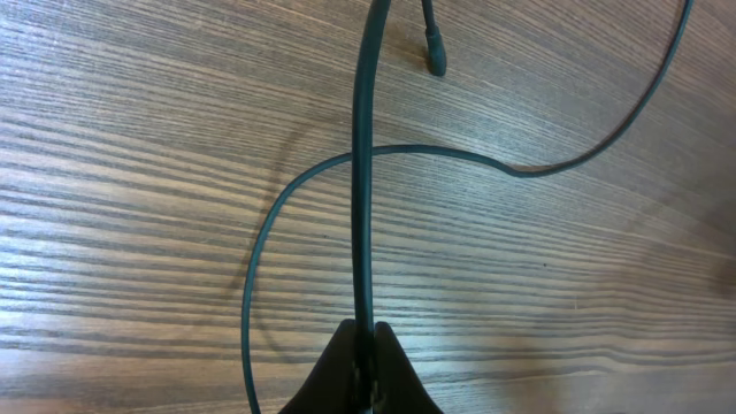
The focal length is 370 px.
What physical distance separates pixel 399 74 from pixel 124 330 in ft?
0.643

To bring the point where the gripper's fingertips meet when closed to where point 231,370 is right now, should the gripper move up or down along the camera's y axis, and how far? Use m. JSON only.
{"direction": "down", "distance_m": 0.063}

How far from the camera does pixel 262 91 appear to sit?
0.582 ft

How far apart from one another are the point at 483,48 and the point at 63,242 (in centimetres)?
23.4

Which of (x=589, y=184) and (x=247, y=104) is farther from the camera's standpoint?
(x=589, y=184)

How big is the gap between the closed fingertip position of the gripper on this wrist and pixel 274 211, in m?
0.118

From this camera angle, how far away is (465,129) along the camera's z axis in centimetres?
22.5

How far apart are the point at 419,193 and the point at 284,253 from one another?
87 millimetres

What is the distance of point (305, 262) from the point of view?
215 mm

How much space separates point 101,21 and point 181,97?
0.039 meters

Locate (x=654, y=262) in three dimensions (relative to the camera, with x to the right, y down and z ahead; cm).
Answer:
(27.0, 5.1, 34.8)

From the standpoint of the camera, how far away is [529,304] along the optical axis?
0.301m

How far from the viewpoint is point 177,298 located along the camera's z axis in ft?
0.639

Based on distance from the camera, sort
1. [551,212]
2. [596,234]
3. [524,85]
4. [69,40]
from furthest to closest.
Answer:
[596,234], [551,212], [524,85], [69,40]

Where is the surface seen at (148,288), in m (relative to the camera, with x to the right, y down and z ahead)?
(-0.111, 0.040, 0.188)

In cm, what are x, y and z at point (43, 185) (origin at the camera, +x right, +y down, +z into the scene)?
(-13.9, -1.0, 15.8)

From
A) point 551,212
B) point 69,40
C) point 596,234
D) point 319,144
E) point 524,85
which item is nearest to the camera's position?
point 69,40

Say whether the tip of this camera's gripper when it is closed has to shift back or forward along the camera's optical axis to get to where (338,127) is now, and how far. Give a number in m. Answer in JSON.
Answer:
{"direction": "forward", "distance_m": 0.101}

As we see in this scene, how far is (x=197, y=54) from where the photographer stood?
16.3 cm

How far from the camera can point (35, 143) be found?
152mm

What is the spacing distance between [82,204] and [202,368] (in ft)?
0.364

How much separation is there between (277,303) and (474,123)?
0.158 m

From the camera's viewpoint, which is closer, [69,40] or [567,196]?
[69,40]

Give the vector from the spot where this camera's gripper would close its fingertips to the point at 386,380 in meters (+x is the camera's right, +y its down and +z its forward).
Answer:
(0.004, -0.004, -0.031)

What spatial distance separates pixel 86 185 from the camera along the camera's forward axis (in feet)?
0.536

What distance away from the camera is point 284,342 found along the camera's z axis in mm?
227
